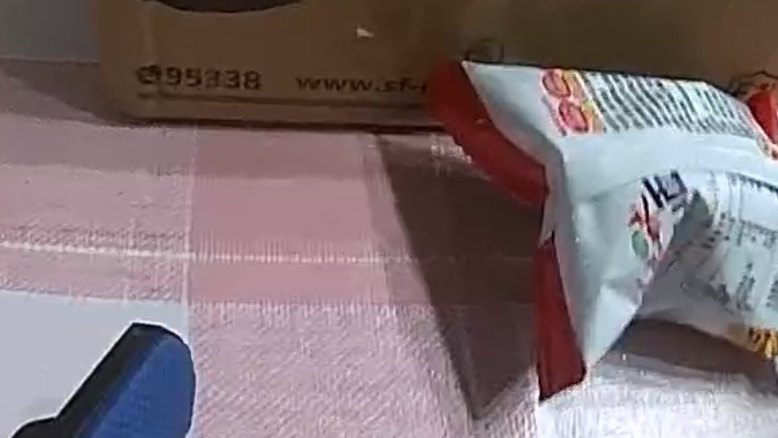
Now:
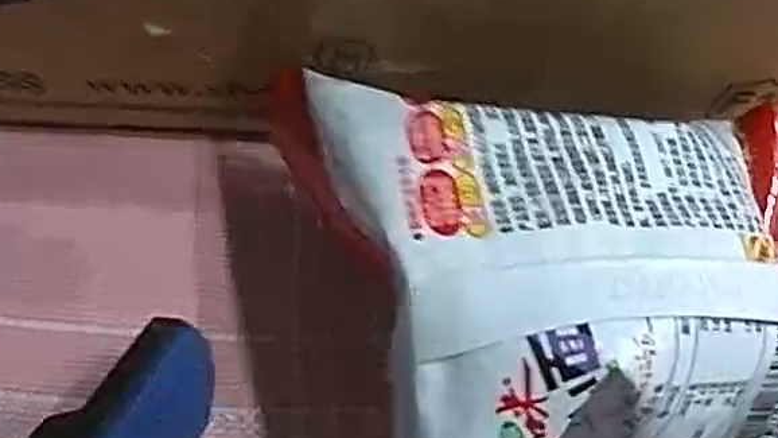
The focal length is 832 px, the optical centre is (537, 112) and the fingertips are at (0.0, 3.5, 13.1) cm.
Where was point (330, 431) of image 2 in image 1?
[484, 319]
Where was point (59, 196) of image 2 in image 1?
[264, 172]
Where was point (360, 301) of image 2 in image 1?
[495, 230]
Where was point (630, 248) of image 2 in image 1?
[694, 139]
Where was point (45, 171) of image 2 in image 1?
[249, 156]
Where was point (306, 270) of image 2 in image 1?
[452, 215]
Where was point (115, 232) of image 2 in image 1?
[312, 195]
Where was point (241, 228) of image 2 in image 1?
[402, 190]
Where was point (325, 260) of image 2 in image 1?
[464, 209]
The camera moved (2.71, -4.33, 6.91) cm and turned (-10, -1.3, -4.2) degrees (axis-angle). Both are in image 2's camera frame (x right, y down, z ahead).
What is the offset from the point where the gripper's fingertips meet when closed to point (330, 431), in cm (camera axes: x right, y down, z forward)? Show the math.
In image 1: (484, 319)
Lens distortion: significant, but it mostly cancels in the depth
Corrected for the turn = (484, 319) rotated by (10, 1.3, 4.2) degrees = (495, 166)
Disparity in y = 166 − 431 = -265 px
Pixels from centre = 166 − 112 = 54 px
Depth = (focal length × move down − pixels from centre × move ahead) ÷ disparity = (832 × (-4.33) − 54 × 6.91) ÷ (-265) = (-3602.56 − 373.14) ÷ (-265) = -3975.7 ÷ (-265) = 15.0 cm
Right of the camera ≈ -4.0 cm
Down from the camera ≈ 6.2 cm
From the fingertips = (right, down, depth) − fingertips = (-4.0, 6.2, 15.0) − (0.0, 3.5, 13.1) = (-4.0, 2.7, 1.9) cm
Would the fingertips close on that exact spot? no
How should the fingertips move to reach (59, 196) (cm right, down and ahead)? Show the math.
In image 1: (264, 172)
Lens distortion: too large to triangulate
Depth by eye ≈ 14.6 cm
Right of the camera ≈ -9.5 cm
Down from the camera ≈ 1.7 cm
From the fingertips = (right, down, depth) − fingertips = (-9.5, 1.7, 14.6) − (0.0, 3.5, 13.1) = (-9.5, -1.8, 1.5) cm
Would the fingertips close on that exact spot? no
